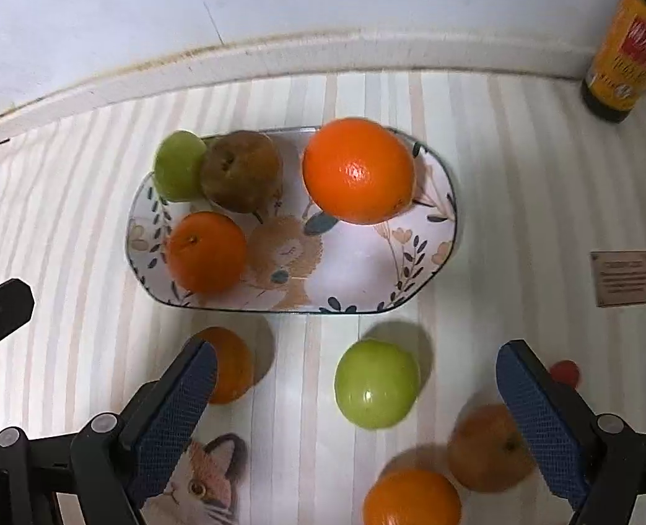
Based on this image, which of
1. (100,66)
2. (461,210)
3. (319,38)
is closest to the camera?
(461,210)

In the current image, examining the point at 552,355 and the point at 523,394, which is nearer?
the point at 523,394

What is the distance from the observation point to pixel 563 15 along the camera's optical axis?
10.10 inches

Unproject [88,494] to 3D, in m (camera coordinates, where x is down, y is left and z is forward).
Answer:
(0.044, 0.045, 0.052)

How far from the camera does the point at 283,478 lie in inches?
9.88

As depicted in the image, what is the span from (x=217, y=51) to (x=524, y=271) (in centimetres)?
36.1

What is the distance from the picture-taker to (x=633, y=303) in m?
0.24

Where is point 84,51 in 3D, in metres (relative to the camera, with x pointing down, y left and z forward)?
(-0.235, 0.284, 0.330)

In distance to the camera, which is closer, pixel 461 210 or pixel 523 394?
pixel 523 394

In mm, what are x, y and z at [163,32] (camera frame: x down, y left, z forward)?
(-234, 172, 321)

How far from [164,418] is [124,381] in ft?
0.86

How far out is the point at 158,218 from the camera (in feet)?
1.05

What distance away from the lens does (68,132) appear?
411 mm

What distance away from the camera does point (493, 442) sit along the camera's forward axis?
18.9 cm

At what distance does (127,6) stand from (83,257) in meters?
0.26

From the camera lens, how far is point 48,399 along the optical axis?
29.9 centimetres

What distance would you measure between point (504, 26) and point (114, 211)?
43.3 centimetres

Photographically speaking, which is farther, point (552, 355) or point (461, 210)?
point (461, 210)

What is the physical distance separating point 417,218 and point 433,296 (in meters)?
0.06

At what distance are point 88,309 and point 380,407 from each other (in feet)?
0.93

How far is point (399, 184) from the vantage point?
0.24 m

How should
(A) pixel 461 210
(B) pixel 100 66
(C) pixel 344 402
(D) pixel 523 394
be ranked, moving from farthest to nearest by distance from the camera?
(B) pixel 100 66 > (A) pixel 461 210 > (C) pixel 344 402 > (D) pixel 523 394

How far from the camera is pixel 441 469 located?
0.23 metres
